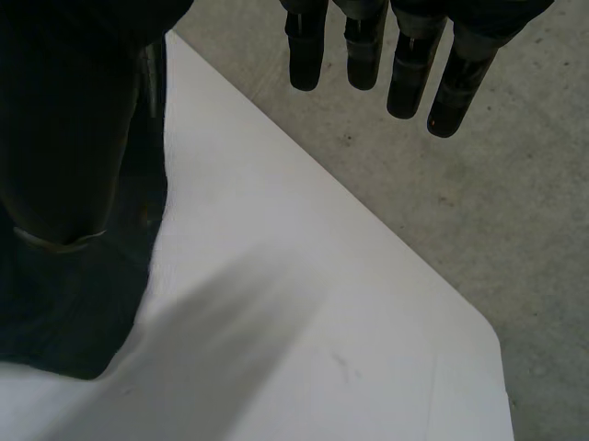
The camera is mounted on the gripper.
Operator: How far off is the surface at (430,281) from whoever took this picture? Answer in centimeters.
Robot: 62.8 centimeters
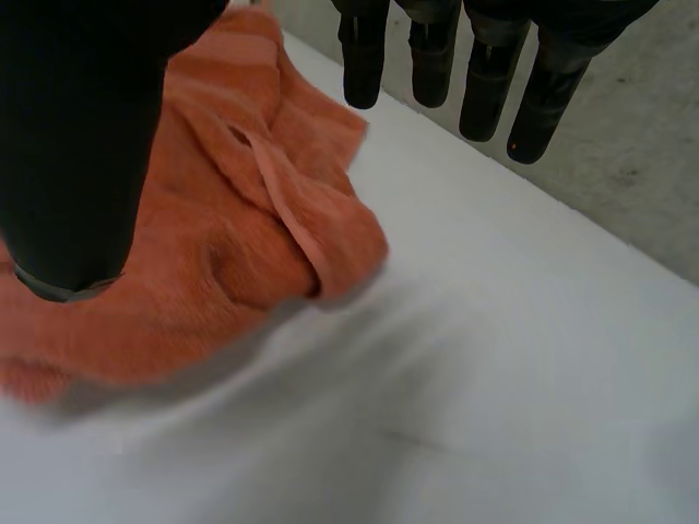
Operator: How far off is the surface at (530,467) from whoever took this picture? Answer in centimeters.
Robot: 23.4 centimeters
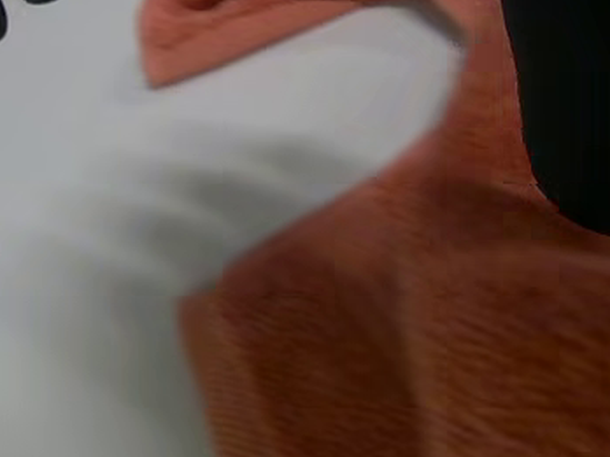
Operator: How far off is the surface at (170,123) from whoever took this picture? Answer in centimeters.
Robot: 27.1 centimeters
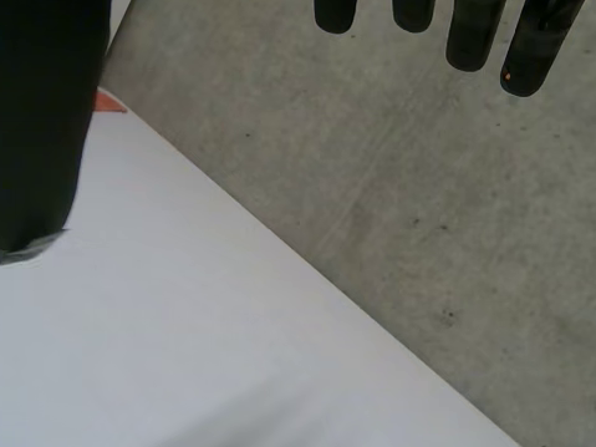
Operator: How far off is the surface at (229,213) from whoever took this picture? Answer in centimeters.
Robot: 75.8 centimeters
